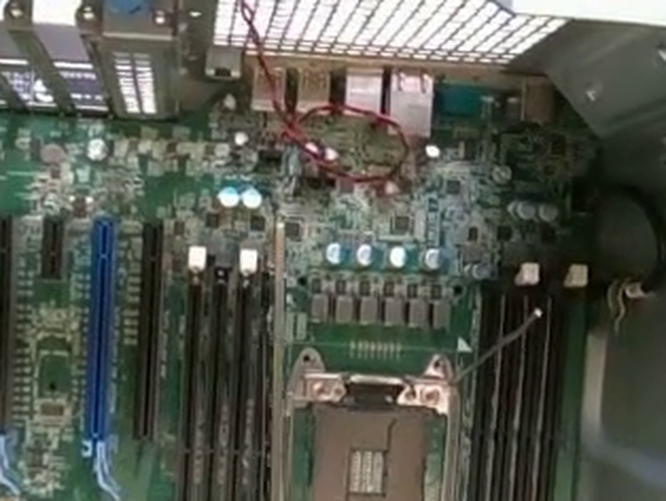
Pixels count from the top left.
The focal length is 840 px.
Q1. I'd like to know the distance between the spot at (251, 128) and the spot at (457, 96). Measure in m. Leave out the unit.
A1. 0.086

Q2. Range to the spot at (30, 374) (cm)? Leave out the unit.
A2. 33.3

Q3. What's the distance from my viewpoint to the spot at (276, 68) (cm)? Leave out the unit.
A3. 33.7

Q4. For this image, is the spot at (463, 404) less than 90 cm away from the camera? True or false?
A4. true

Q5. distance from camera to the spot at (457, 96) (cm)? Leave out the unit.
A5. 36.8

